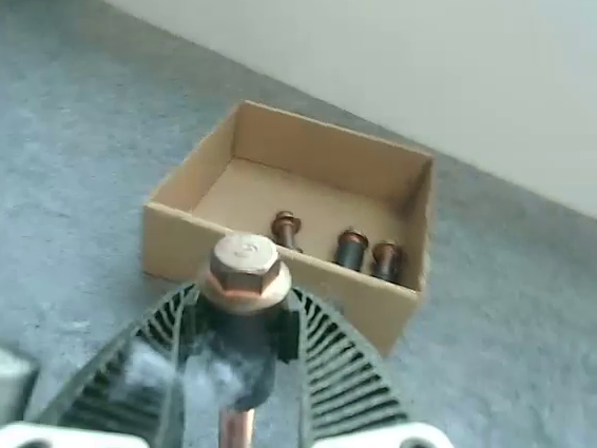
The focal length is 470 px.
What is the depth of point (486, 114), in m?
0.418
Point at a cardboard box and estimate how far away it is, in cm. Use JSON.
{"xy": [267, 161], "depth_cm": 40.0}
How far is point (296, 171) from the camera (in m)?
0.398
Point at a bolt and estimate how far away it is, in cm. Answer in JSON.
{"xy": [387, 253], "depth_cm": 33.1}
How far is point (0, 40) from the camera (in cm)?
55.4
